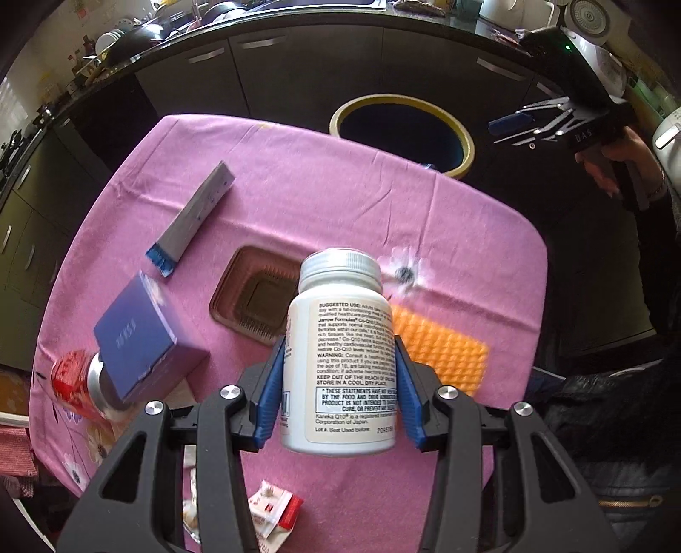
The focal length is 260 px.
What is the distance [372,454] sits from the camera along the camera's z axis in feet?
0.260

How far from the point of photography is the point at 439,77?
1.604 feet

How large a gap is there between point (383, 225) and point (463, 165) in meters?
0.201

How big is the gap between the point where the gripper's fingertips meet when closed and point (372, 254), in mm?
113

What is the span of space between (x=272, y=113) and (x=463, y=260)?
29.97 inches

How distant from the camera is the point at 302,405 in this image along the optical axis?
84 millimetres

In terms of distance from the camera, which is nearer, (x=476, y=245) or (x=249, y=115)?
(x=476, y=245)

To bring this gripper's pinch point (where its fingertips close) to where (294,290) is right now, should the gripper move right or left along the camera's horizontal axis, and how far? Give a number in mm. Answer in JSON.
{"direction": "left", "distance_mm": 35}

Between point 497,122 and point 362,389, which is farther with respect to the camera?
point 497,122

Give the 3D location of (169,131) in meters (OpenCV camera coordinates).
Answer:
(-0.253, -0.221, 0.286)

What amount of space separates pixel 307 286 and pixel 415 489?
0.188 m

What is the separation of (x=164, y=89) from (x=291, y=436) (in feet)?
3.313

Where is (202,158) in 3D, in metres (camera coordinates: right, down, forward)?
(-0.173, -0.153, 0.277)

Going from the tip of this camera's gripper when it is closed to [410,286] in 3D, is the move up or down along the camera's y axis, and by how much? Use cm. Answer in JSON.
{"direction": "up", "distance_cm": 2.8}

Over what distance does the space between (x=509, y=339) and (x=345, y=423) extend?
0.189m

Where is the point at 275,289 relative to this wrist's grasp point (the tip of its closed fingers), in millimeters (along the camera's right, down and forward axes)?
(-52, -26, 85)

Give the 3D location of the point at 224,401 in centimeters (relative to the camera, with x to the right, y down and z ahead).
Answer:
(-3.6, 3.9, 7.1)

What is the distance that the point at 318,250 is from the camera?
0.225 meters

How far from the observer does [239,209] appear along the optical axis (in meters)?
0.245

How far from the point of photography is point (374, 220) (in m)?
0.237

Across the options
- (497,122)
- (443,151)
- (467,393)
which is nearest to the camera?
(467,393)

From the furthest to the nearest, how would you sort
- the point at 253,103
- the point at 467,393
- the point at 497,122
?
the point at 253,103 > the point at 497,122 > the point at 467,393

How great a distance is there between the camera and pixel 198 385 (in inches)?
7.32

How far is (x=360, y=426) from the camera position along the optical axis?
0.261ft

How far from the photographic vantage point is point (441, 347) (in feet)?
0.537

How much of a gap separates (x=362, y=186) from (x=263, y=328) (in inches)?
6.51

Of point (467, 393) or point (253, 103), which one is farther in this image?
point (253, 103)
